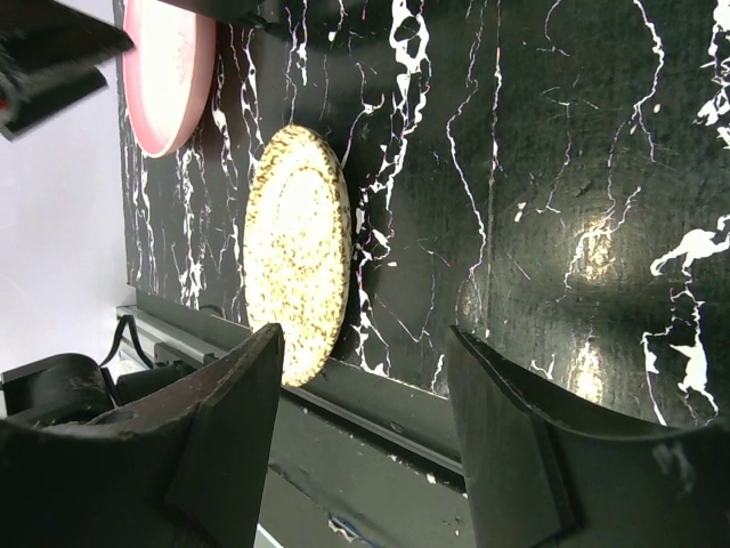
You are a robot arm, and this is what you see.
1. Sideways distance, fingertips to the tan plate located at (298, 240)? (in millimetres)
Looks like 45 mm to the left.
2. How much distance separates the camera from the tan plate? (in millimetres)
Estimated at 295 mm.
